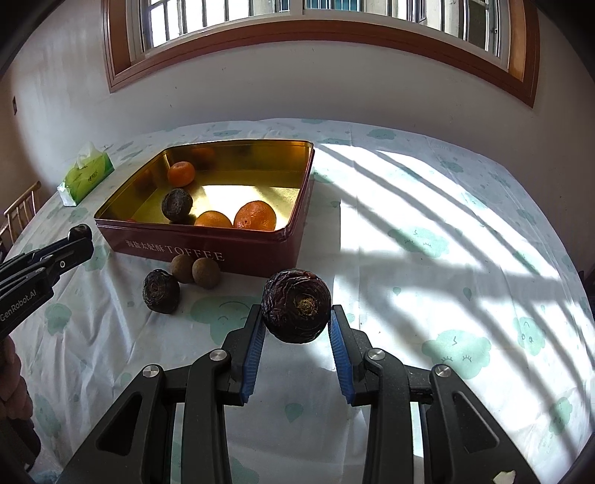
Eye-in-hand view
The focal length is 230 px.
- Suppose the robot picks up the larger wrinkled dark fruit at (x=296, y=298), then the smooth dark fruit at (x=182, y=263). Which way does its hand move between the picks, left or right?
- left
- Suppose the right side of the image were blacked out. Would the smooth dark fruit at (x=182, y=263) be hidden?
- no
